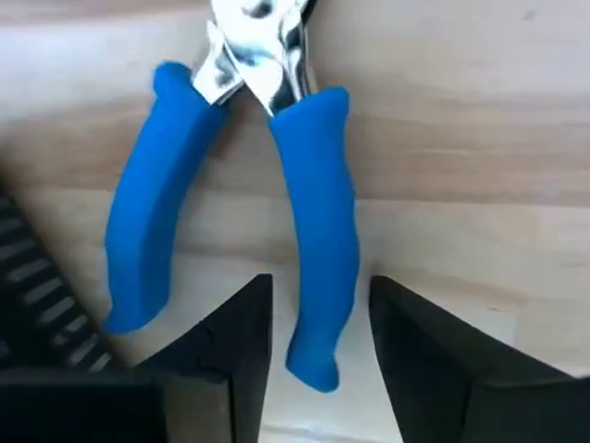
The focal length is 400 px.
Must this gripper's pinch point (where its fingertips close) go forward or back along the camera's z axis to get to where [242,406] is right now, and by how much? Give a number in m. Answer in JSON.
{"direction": "back", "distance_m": 0.042}

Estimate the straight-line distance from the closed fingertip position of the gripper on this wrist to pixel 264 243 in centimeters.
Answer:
2.2

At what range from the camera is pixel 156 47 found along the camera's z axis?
0.342 ft

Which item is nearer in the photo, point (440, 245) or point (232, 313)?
point (232, 313)

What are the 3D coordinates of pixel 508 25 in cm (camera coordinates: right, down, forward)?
(4.8, -4.4, 9.0)

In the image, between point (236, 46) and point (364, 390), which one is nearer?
point (236, 46)

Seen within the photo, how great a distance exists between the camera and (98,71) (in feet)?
0.36

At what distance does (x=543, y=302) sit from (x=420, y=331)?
0.175 feet

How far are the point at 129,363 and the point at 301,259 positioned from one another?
0.08 m

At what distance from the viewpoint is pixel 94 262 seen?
12.7 cm

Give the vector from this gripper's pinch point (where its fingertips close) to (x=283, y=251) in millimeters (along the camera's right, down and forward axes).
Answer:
(-11, -10, 6)

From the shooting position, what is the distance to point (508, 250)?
0.10 meters

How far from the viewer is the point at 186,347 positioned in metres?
0.07

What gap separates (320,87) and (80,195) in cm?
7.9

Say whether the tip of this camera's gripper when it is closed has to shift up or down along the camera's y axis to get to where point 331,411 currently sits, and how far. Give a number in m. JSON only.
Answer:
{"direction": "down", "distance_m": 0.042}

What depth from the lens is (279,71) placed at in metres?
0.09

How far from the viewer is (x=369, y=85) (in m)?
0.10

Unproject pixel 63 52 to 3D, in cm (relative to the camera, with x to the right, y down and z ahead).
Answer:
(-6.5, -4.7, 10.9)

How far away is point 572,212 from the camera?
99 mm

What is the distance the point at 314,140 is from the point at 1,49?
9.6 cm

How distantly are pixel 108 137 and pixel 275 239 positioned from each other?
0.06 meters

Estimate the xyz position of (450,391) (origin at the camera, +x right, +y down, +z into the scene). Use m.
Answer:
(0.025, 0.028, 0.065)

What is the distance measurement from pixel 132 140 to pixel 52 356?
0.208ft

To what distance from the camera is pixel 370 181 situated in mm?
105
